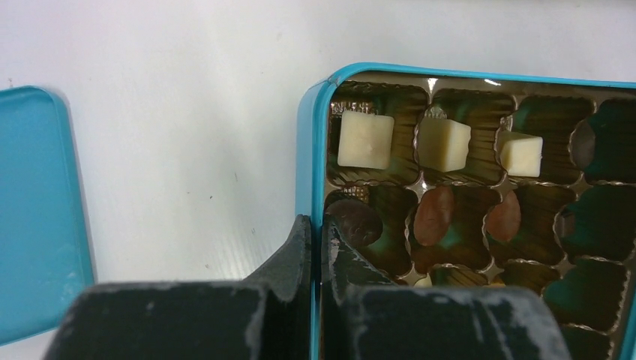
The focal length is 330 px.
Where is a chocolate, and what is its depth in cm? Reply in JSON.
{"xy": [433, 215], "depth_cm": 17.7}
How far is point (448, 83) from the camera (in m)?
0.14
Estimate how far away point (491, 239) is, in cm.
19.5
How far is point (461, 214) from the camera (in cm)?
18.4
